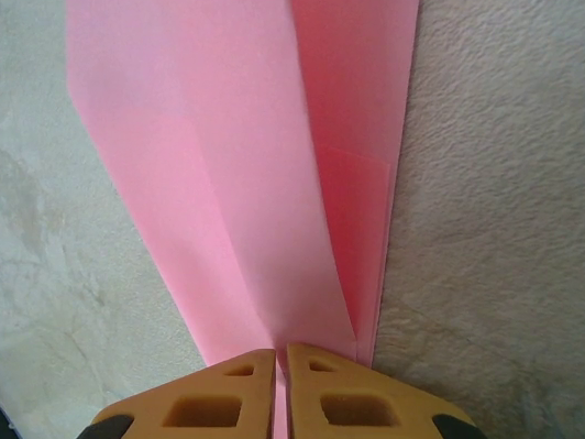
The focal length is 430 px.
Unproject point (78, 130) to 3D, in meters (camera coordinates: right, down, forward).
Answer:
(-0.067, -0.028, 0.132)

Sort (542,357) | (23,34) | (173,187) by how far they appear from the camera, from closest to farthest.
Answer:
1. (542,357)
2. (173,187)
3. (23,34)

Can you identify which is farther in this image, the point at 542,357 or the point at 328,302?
the point at 328,302

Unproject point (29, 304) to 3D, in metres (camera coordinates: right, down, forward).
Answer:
(-0.131, 0.042, 0.212)

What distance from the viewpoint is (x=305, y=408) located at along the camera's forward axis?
0.07 meters

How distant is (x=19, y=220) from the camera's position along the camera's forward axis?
0.620ft

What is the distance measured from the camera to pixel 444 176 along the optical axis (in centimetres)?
6.4

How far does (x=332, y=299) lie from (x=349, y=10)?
0.05 m

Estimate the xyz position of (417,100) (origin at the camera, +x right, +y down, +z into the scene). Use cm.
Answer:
(1.8, -1.7, 6.3)

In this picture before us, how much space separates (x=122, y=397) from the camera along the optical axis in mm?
164

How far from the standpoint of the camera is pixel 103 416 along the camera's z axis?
0.06 meters

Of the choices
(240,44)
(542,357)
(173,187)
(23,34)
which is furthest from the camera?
(23,34)

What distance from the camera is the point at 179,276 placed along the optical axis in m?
0.12

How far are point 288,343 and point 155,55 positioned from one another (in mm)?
72

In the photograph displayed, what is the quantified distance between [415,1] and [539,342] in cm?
5.1

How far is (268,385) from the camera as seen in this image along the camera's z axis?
73 millimetres

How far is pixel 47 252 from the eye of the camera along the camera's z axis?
6.91 inches

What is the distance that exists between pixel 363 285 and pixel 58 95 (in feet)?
0.38

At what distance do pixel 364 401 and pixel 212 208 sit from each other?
5.4 cm

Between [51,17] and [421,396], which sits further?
[51,17]

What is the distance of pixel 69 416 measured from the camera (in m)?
0.21

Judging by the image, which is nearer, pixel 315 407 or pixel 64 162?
pixel 315 407
